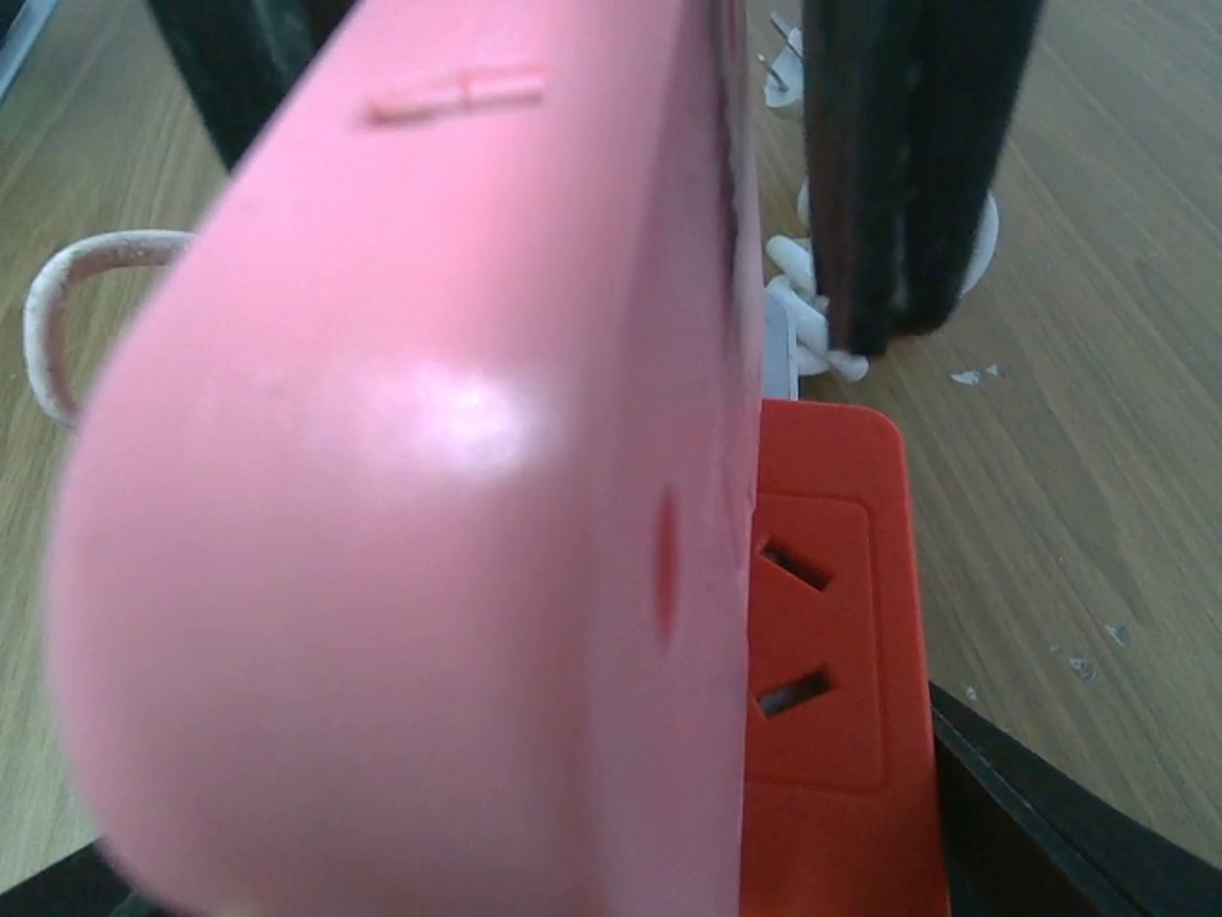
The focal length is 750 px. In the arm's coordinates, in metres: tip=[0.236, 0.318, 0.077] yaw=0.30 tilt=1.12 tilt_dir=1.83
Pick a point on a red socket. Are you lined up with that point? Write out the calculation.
Red socket: pixel (831, 631)
Spot straight below the gripper: (593, 830)
Gap right in the picture ≈ 0.020 m
Gap up in the picture ≈ 0.000 m
Picture right, in the arm's axes = (cos(yaw), sin(yaw)) = (cos(0.30), sin(0.30)) = (0.955, 0.296)
Picture up, in the arm's axes = (-sin(yaw), cos(yaw)) = (-0.296, 0.955)
Move = gap right × picture right + gap up × picture up = 0.020 × (0.955, 0.296) + 0.000 × (-0.296, 0.955) = (0.019, 0.006) m
New position = tip + move = (0.236, 0.318) + (0.019, 0.006) = (0.255, 0.324) m
Length of the move = √(0.019² + 0.006²) = 0.01992 m
Lined up (within 0.02 m)? 0.01992 < 0.02, so yes
